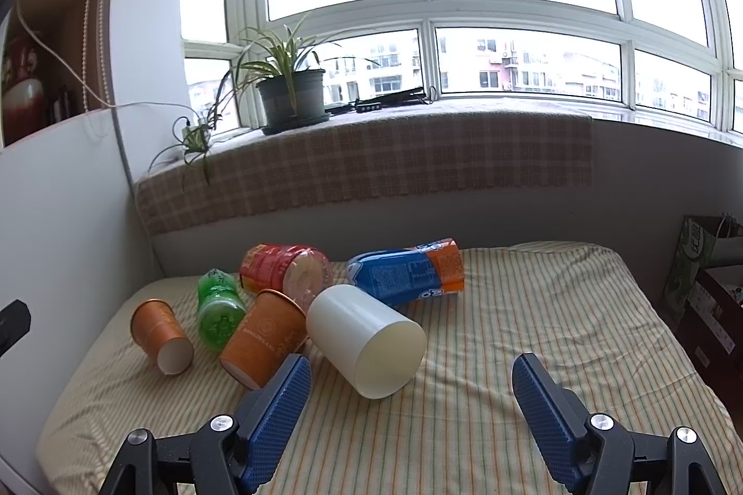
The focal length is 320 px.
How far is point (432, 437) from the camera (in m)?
0.221
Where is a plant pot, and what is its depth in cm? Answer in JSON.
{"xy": [274, 93], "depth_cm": 50.5}
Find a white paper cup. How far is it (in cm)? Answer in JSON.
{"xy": [370, 343], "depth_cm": 22.3}
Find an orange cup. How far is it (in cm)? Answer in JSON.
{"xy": [155, 329], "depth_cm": 27.1}
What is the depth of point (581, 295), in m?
0.335
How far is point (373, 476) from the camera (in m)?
0.196
